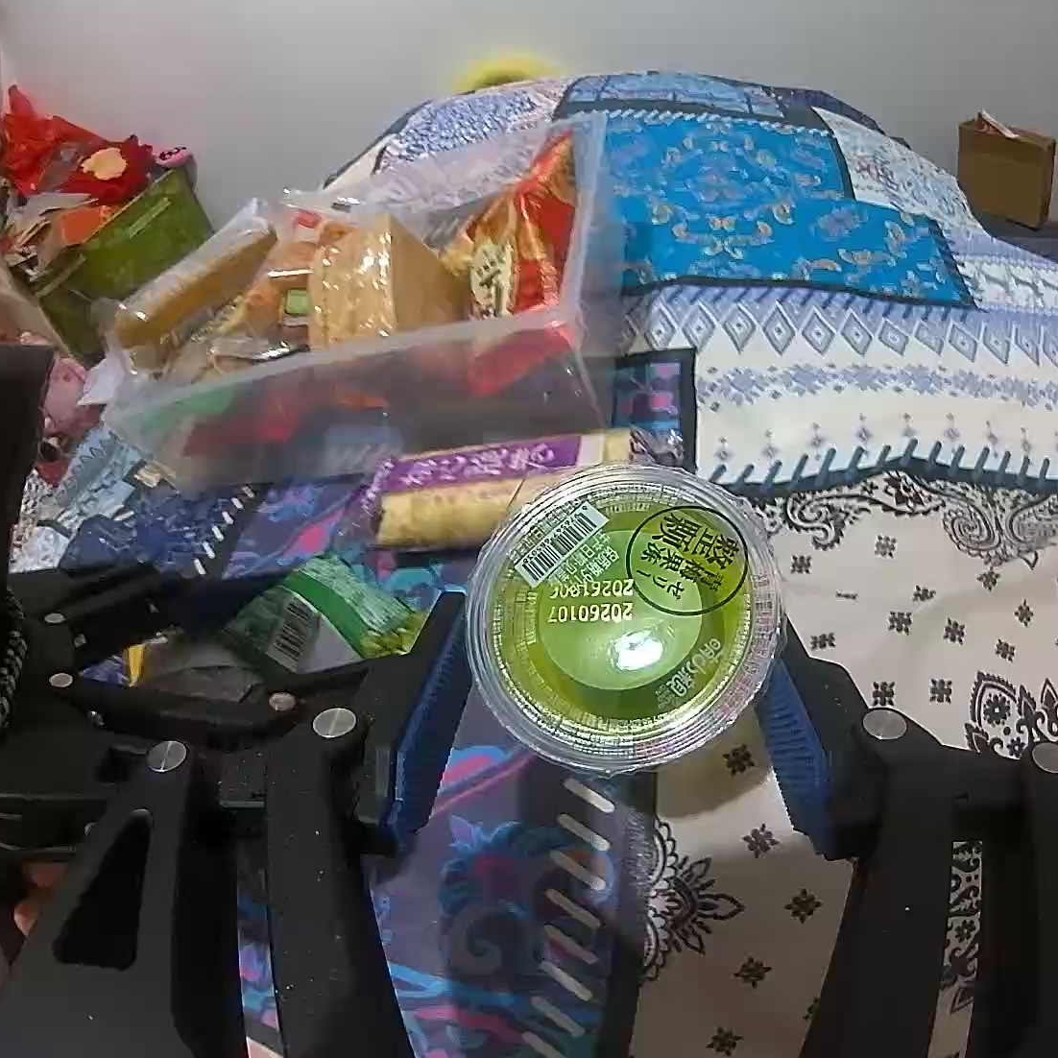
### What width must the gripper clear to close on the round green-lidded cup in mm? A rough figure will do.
It measures about 58 millimeters.

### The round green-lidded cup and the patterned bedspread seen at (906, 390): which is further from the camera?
It would be the patterned bedspread.

